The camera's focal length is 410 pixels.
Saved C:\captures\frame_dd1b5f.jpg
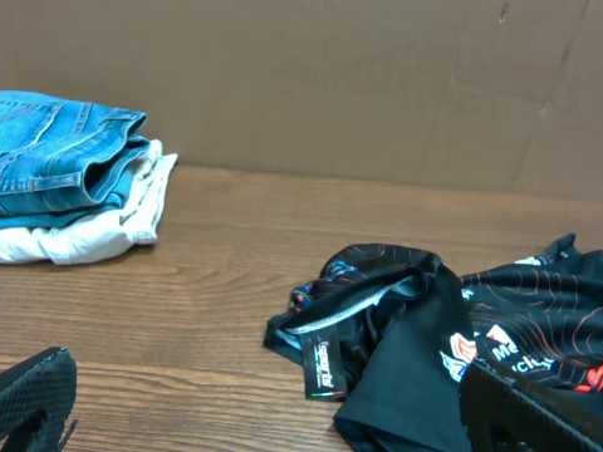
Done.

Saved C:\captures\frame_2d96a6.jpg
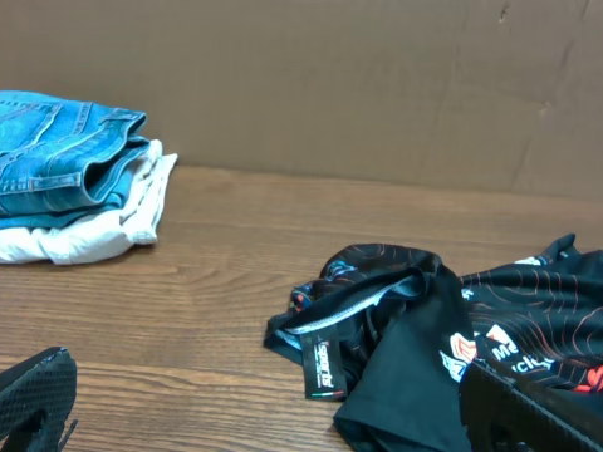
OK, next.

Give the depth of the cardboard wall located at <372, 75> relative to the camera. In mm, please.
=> Roughly 554 millimetres
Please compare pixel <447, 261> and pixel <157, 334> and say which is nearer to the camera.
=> Pixel <157, 334>
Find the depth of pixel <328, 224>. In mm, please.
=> Roughly 504 millimetres
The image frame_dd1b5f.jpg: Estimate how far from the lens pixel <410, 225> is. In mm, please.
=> Roughly 524 millimetres
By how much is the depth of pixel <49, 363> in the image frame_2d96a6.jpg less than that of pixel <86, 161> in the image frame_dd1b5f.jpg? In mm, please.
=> 282 millimetres
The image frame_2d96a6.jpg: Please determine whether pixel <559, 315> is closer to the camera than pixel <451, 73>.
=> Yes
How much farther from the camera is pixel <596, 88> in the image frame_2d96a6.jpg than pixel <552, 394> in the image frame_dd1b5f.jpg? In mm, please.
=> 500 millimetres
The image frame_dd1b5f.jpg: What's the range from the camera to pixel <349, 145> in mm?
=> Roughly 605 millimetres
